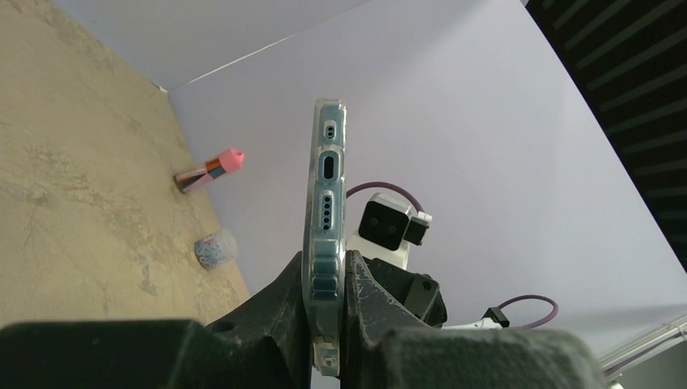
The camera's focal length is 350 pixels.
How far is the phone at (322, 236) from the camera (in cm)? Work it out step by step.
Real size: about 1.1 cm
Edge pixels: (304, 236), (344, 238)
Size in the image = sqrt((344 - 304)^2 + (238 - 236)^2) = 40 px
Depth = focal length * real size / size in the image = 350 * 1.1 / 40 = 9.6 cm
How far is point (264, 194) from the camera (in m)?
0.832
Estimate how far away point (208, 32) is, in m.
0.746
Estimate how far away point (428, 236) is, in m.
0.809
